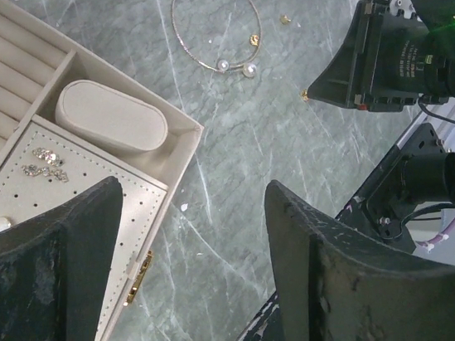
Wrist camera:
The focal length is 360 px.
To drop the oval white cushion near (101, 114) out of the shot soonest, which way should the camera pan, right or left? Right
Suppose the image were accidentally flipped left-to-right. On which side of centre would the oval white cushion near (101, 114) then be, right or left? Right
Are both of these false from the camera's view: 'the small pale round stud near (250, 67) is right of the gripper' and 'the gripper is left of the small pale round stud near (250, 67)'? No
